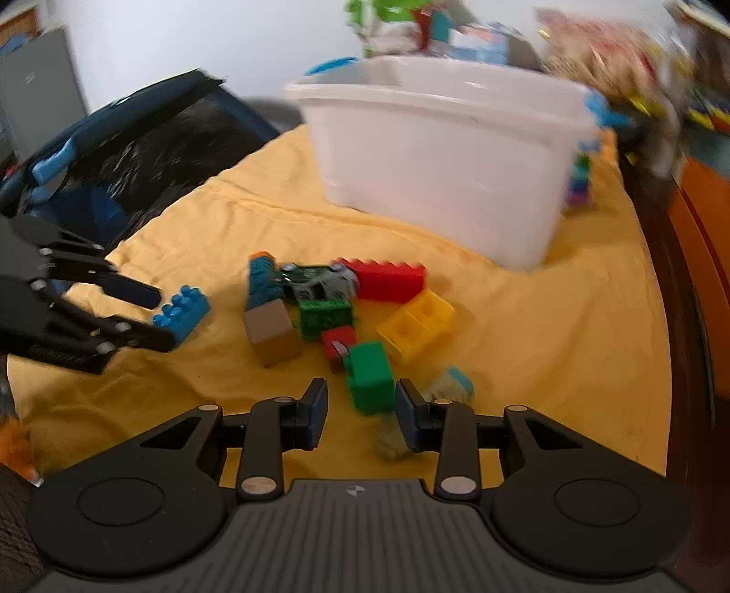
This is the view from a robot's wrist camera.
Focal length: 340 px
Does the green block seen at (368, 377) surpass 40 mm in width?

no

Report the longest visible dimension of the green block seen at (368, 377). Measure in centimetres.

4 cm

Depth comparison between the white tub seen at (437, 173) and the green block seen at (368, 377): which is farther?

the white tub

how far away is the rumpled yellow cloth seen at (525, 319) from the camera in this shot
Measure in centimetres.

22 cm

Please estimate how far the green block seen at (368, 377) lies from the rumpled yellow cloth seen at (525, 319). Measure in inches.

5 in

